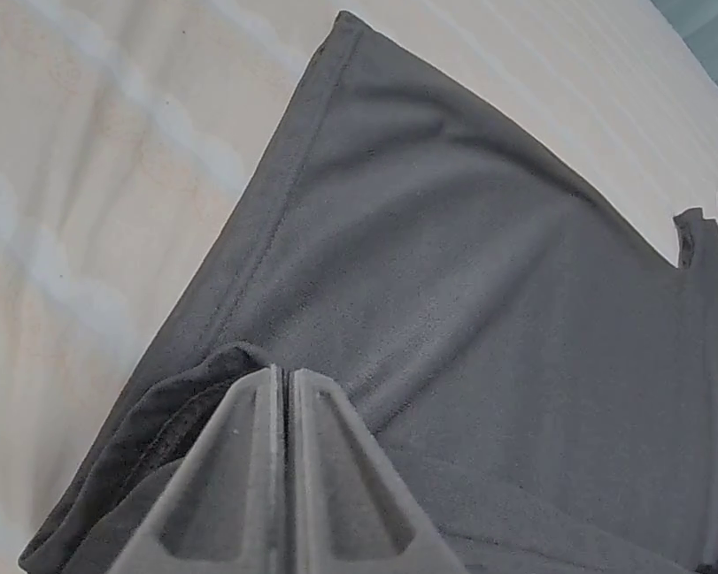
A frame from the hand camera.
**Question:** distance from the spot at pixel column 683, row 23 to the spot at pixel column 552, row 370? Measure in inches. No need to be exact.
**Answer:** 66 in.

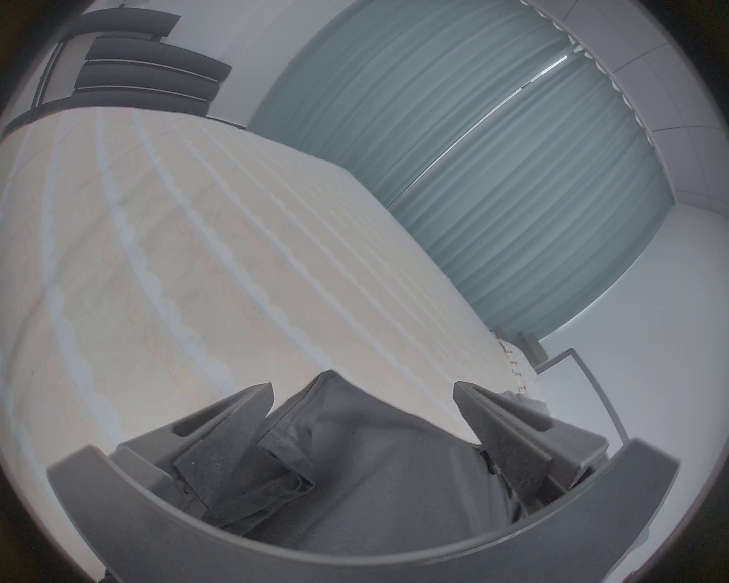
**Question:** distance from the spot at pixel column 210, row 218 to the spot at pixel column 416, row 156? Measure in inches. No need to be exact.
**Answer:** 56 in.

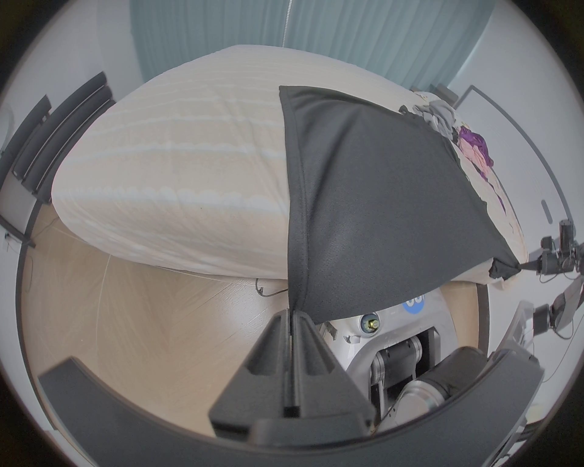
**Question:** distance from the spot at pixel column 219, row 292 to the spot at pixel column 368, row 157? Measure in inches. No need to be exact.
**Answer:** 22 in.

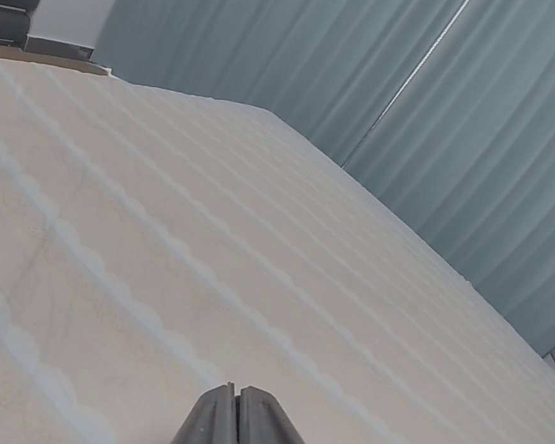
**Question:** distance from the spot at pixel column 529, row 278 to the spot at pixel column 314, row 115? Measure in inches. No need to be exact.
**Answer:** 46 in.

